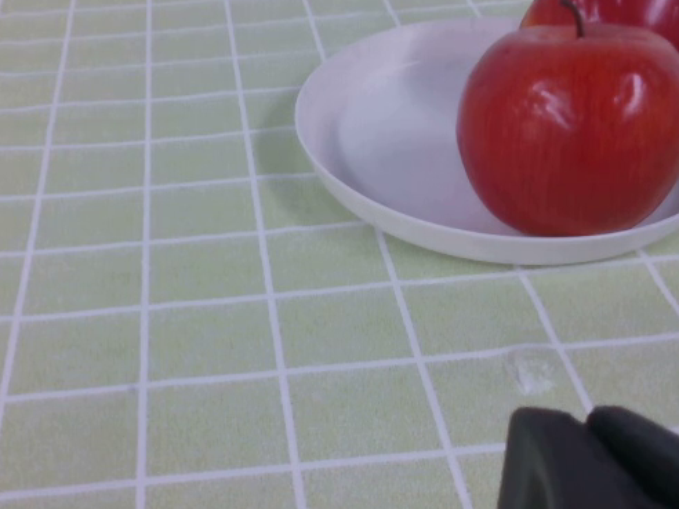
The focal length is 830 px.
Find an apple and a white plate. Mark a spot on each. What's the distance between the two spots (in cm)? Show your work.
Apple: at (577, 120), depth ~ 28.4 cm
White plate: at (377, 106), depth ~ 41.2 cm
Offset across the image ~ 5.9 cm
Depth offset = 41.2 - 28.4 = 12.8 cm
Distance = sqrt(offset across the image**2 + depth offset**2) = sqrt(5.9**2 + 12.8**2) = 14.1 cm
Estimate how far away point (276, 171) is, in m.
0.380
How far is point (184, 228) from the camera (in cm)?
35.3
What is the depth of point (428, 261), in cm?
32.7
